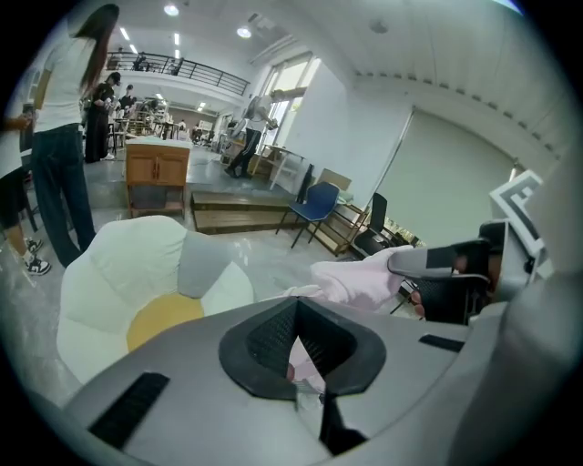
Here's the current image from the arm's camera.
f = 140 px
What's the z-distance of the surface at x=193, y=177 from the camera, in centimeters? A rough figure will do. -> Approximately 159 centimeters.
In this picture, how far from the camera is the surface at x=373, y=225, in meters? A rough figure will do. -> That's 1.33 meters.
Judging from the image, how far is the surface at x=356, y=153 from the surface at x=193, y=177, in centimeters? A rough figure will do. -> Around 245 centimeters, point to point.
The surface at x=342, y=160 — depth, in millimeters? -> Close to 2089 millimeters.
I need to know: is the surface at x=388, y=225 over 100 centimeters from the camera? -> Yes.
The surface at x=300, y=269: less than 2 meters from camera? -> Yes.
